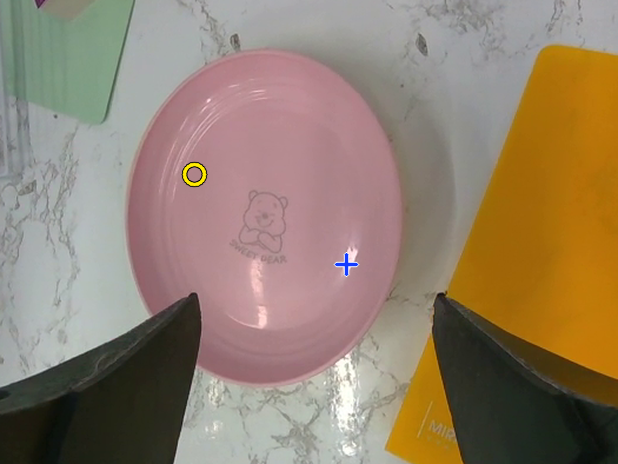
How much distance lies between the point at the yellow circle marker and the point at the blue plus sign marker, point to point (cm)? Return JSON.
{"value_cm": 12.6}
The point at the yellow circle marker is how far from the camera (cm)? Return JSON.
{"value_cm": 32.5}
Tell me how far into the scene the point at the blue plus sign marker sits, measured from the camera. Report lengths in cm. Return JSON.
{"value_cm": 28.3}
